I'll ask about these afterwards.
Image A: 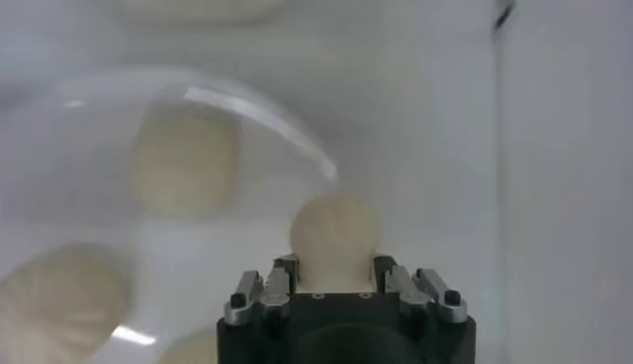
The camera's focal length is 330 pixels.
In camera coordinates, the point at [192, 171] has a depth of 25 cm.
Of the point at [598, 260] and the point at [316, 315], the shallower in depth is the point at [316, 315].
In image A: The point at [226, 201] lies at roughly 26 cm from the camera.
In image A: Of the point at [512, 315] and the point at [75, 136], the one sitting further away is the point at [512, 315].
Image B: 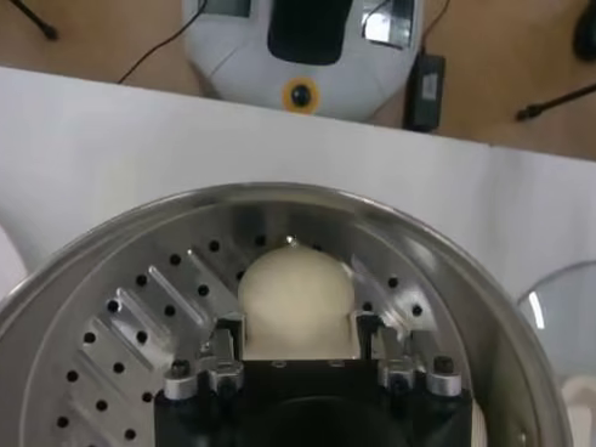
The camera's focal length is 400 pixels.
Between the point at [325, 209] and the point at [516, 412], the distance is 15 cm.
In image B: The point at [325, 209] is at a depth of 24 cm.
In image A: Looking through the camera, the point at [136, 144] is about 24 cm away.
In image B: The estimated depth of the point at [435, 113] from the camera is 117 cm.
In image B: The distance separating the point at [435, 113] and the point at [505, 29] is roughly 37 cm.
